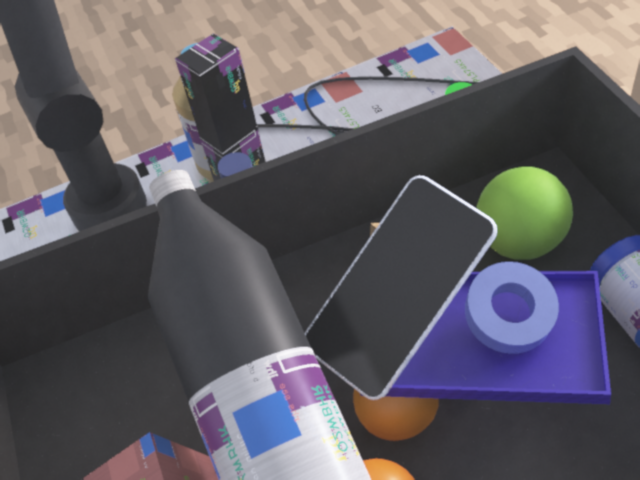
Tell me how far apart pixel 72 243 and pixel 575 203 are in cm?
46.5

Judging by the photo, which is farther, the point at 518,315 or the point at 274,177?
the point at 274,177

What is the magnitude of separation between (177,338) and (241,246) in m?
0.072

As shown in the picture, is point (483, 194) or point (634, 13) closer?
point (483, 194)

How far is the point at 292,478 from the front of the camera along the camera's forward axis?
46.1cm

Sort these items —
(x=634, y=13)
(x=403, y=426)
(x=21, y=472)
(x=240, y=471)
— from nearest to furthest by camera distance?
(x=240, y=471)
(x=403, y=426)
(x=21, y=472)
(x=634, y=13)

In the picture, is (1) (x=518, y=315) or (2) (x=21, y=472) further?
(2) (x=21, y=472)

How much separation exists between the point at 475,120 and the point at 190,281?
0.350 m

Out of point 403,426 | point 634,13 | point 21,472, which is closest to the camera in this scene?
point 403,426

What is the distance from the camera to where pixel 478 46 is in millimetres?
2152

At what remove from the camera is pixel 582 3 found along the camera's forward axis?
221.8 centimetres

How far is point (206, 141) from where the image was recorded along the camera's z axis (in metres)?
0.728

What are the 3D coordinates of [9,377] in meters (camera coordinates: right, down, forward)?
(-0.279, 0.124, 0.709)

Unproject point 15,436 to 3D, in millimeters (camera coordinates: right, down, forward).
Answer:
(-259, 167, 671)

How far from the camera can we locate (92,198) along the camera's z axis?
781mm

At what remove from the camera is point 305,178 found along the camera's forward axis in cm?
69.8

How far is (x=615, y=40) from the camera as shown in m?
2.102

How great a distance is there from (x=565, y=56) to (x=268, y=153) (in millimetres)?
320

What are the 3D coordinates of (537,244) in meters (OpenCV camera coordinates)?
(0.187, 0.004, 0.679)

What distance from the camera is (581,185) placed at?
30.45 inches

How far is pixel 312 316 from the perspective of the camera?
713 millimetres

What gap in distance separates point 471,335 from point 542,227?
0.129m

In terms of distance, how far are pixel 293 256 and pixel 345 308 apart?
18.9 centimetres
